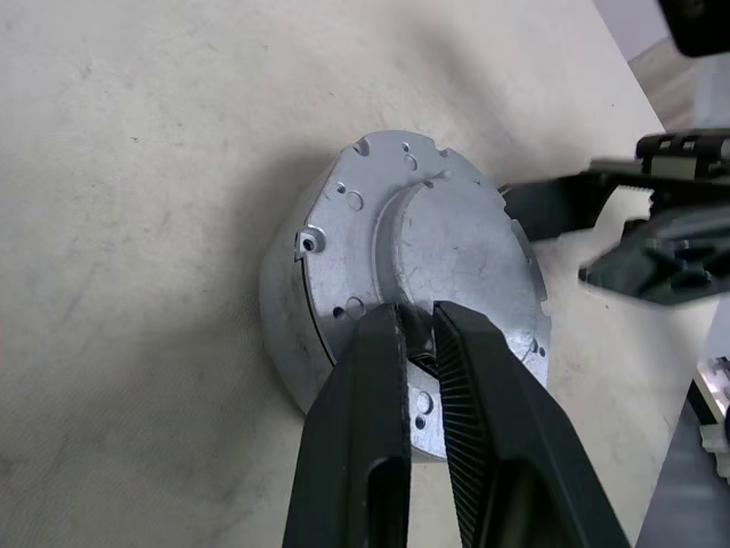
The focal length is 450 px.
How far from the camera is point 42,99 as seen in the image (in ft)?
0.369

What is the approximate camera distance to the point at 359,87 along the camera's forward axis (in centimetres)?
19.0

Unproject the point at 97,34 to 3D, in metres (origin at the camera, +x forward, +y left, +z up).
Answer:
(0.126, 0.075, 0.068)

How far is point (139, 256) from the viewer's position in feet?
0.368

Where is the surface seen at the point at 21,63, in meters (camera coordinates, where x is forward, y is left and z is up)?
(0.112, 0.086, 0.053)

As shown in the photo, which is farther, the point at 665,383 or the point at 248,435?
the point at 665,383

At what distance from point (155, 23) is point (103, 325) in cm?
9.6

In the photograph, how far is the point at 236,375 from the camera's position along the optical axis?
117 millimetres

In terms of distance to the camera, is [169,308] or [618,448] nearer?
[169,308]

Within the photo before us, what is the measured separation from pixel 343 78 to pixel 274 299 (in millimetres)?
116

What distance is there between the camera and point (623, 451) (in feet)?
0.716

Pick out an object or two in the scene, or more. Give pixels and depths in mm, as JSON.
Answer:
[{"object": "lid", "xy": [444, 250], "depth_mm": 118}]

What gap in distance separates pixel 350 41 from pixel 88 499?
7.42 inches

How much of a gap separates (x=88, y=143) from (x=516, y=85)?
25.8 centimetres

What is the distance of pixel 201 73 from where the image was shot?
0.470 feet

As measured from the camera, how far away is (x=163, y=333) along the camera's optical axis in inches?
4.30

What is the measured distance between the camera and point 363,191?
11.7cm
